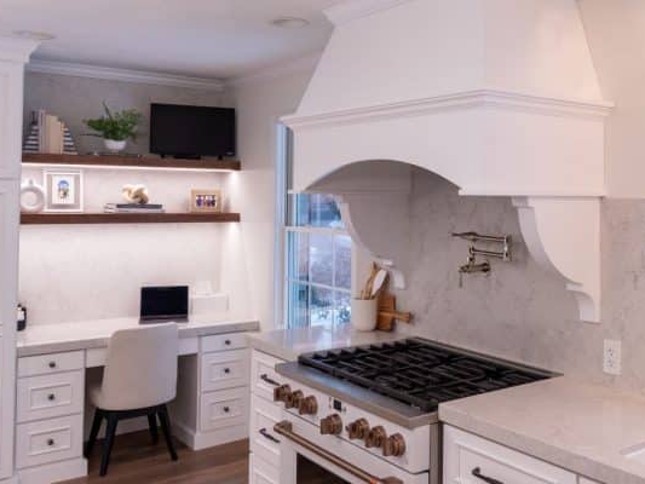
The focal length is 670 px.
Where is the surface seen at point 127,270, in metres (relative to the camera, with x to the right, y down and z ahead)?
(-1.32, 0.19, 4.57)

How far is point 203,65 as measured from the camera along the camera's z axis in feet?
13.8

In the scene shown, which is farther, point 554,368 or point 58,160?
point 58,160

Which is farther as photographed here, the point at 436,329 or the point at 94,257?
the point at 94,257

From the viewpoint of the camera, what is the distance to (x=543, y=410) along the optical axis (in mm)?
1976

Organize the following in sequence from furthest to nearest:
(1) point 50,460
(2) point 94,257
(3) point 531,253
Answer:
(2) point 94,257, (1) point 50,460, (3) point 531,253

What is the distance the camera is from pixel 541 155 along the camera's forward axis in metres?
2.15

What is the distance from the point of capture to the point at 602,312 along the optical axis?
227cm

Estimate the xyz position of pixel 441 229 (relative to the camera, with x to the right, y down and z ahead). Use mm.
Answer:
(517, -55, 2905)

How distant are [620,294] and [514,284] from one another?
1.37 feet

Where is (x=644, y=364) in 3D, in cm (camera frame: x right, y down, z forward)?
(105, 40, 215)

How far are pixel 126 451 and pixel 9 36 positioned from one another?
8.23 ft

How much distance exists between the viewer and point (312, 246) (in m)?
4.07

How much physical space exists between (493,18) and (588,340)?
1135mm

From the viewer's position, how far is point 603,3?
2.26 m

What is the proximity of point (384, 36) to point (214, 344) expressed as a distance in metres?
2.41

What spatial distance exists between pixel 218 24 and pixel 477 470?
2306mm

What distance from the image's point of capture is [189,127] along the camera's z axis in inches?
177

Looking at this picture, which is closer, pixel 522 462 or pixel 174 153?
pixel 522 462

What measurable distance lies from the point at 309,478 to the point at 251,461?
0.64 m

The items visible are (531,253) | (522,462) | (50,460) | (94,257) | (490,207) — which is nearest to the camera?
(522,462)

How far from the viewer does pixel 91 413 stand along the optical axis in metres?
4.41

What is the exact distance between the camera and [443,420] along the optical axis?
2010 mm
